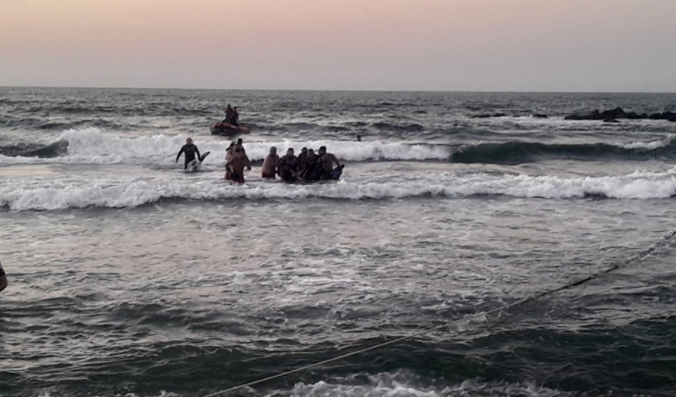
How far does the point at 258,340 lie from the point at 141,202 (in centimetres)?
823

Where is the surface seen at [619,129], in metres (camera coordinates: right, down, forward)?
(16.77, -4.13, 37.31)

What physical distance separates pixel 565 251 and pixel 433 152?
1628 cm

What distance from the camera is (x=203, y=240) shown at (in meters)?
10.1

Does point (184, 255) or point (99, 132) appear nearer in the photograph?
point (184, 255)

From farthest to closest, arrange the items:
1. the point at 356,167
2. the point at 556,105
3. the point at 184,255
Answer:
the point at 556,105, the point at 356,167, the point at 184,255

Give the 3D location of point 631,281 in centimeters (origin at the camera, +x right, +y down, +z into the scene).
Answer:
(365, 103, 778)

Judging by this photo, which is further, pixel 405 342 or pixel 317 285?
pixel 317 285

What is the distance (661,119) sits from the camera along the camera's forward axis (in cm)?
4725

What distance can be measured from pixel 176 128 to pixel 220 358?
100 feet

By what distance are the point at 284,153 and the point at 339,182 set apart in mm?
9786

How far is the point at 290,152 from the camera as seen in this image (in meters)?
16.9

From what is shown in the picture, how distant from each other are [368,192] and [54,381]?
10264 mm

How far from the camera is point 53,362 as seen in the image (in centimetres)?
545

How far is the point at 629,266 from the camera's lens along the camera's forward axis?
332 inches

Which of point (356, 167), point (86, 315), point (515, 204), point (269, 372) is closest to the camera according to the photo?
point (269, 372)

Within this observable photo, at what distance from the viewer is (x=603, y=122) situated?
43500mm

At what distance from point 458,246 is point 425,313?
3159 millimetres

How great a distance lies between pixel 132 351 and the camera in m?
5.72

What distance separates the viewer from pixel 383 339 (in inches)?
235

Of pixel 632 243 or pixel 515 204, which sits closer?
pixel 632 243

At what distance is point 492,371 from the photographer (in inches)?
209

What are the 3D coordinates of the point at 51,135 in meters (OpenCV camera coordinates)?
(-13.52, -2.97, 29.52)
